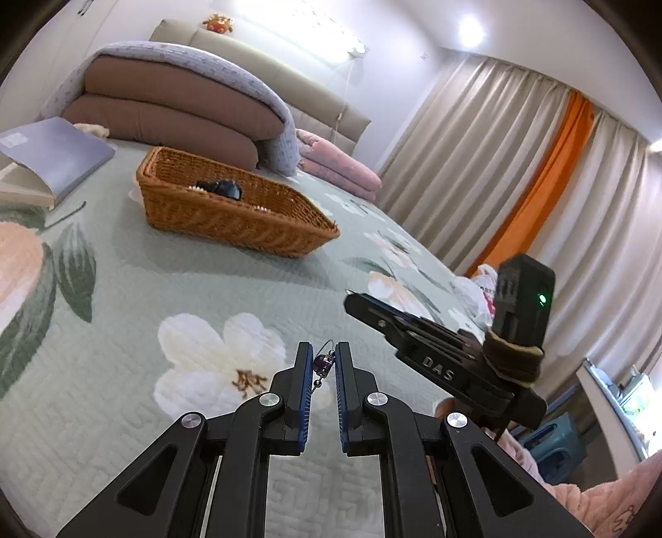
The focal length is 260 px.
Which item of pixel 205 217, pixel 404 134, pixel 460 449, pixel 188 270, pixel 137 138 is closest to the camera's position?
pixel 460 449

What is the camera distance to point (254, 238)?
31.5 centimetres

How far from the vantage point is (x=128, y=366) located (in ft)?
0.402

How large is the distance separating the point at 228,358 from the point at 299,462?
9.3 cm

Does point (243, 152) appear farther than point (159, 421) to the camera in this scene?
Yes

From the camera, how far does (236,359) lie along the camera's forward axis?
184 millimetres

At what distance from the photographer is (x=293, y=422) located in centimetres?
7.0

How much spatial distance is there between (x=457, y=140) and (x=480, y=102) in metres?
0.490

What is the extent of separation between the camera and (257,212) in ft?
0.886

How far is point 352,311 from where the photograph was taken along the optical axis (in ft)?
0.661

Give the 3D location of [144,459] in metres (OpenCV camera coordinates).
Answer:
(-0.048, 0.047, 0.042)

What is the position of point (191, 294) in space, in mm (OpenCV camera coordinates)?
(-121, 10, 207)

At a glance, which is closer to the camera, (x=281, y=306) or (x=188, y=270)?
(x=188, y=270)

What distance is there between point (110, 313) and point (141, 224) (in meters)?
0.142

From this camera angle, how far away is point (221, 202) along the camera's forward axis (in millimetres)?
239

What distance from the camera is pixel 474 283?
34.73 inches

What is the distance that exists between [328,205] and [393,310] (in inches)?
28.53

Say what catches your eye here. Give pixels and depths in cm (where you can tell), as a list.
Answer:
- blue book (54, 157)
- wicker basket (232, 215): 26.7 cm
- dark bead (322, 362): 12.1 cm
